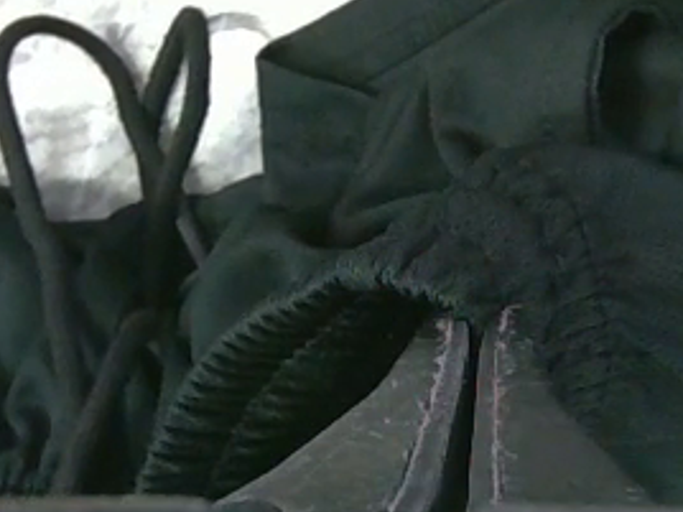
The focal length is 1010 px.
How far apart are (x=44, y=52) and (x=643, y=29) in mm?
202

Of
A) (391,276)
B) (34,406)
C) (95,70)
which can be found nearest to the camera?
(391,276)

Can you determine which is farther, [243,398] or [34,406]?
[34,406]

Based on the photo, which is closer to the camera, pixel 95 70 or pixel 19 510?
pixel 19 510

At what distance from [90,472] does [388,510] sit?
0.189 meters

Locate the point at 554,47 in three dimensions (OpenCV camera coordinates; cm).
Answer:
(4.4, -4.3, 20.0)

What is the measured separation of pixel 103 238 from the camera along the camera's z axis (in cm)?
29.2

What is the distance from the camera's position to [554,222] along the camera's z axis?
164 millimetres

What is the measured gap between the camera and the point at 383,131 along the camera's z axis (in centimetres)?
24.5

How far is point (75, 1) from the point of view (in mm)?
322

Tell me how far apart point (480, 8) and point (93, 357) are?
0.426 ft

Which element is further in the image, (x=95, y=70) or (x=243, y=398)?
(x=95, y=70)

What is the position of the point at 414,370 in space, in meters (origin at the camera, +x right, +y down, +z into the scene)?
(0.008, 0.013, 0.114)

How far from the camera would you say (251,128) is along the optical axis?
299 millimetres

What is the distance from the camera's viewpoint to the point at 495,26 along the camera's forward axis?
21.7 centimetres

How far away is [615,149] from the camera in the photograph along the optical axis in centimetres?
18.0

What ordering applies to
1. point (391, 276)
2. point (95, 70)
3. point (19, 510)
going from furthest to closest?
point (95, 70) > point (391, 276) > point (19, 510)

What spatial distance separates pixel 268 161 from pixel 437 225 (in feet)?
0.418

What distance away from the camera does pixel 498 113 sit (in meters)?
0.206

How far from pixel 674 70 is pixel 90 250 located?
166 millimetres

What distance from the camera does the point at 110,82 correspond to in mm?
315

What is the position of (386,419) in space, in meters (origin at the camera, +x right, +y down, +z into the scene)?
(0.005, 0.016, 0.099)
